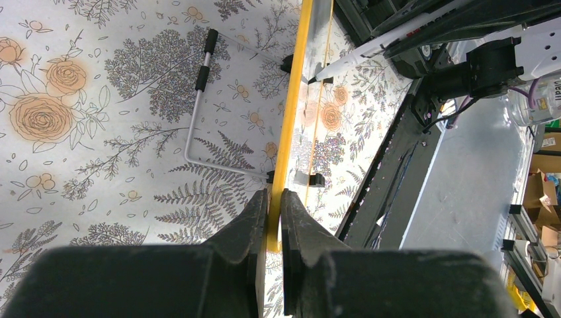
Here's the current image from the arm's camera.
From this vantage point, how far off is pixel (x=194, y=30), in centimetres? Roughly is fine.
about 31 cm
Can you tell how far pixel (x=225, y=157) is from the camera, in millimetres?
about 319 mm
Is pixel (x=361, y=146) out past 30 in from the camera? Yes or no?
no
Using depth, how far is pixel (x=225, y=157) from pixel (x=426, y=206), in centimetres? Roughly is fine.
about 42 cm
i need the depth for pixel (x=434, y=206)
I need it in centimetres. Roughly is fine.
about 56 cm
